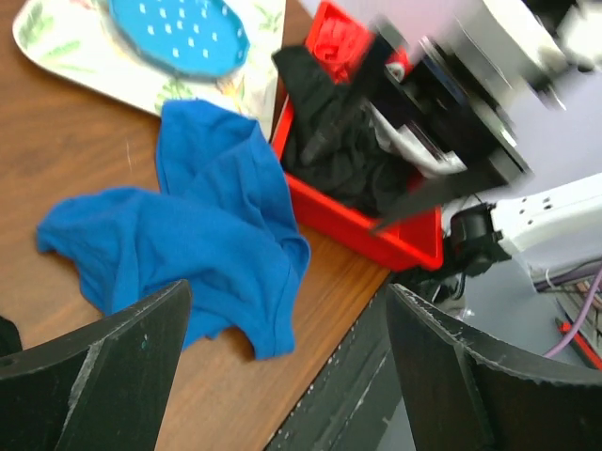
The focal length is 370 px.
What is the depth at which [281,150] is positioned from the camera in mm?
441

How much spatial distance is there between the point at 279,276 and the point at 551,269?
2.205ft

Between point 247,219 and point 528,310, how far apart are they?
25.29 inches

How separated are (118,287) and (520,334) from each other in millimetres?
700

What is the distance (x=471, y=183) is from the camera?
0.255 meters

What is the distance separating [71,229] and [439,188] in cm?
31.3

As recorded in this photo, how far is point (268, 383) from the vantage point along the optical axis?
1.308ft

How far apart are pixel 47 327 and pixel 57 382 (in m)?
0.308

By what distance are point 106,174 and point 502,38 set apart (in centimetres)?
38.1

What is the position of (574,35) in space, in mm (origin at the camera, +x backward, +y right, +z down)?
(-238, 176, -127)

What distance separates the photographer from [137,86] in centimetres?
45.2

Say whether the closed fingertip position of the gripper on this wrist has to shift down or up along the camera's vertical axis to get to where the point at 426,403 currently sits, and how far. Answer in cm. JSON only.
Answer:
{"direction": "down", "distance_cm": 2.3}

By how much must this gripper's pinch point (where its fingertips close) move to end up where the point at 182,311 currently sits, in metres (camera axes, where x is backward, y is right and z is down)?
(0.013, -0.038, 0.006)

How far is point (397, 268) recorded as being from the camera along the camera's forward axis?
55.9cm

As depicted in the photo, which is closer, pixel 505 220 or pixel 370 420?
pixel 370 420

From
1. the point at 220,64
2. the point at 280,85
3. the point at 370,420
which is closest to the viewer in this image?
the point at 370,420

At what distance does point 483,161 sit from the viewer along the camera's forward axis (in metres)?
0.241

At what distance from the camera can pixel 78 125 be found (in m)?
0.398

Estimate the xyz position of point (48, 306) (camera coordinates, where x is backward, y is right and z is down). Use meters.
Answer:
(-0.319, -0.228, 0.069)

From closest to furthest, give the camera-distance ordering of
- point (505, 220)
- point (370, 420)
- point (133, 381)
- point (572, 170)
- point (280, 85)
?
point (133, 381)
point (370, 420)
point (505, 220)
point (280, 85)
point (572, 170)

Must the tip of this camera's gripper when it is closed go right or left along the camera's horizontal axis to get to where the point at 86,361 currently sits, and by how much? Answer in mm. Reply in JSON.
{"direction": "left", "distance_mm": 38}

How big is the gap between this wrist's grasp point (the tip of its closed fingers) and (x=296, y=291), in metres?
0.295

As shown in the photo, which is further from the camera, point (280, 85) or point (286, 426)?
point (280, 85)

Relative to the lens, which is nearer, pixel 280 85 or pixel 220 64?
pixel 220 64

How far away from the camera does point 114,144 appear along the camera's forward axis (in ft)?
1.349

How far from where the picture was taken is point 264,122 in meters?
0.543

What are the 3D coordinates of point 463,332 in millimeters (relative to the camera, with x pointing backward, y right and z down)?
(-91, 39, 26)
